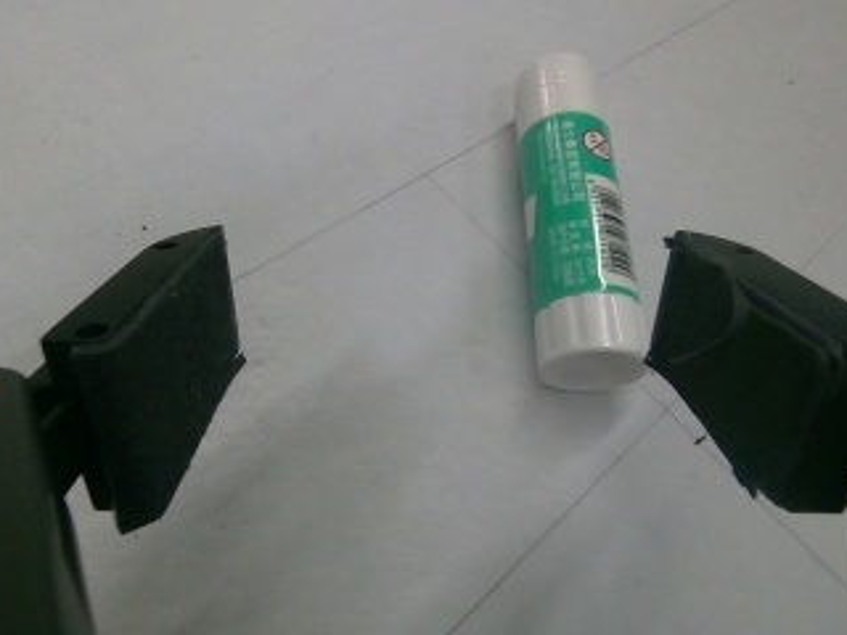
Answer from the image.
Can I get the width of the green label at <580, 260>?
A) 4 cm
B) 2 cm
B) 2 cm
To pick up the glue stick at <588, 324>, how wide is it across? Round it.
2 cm
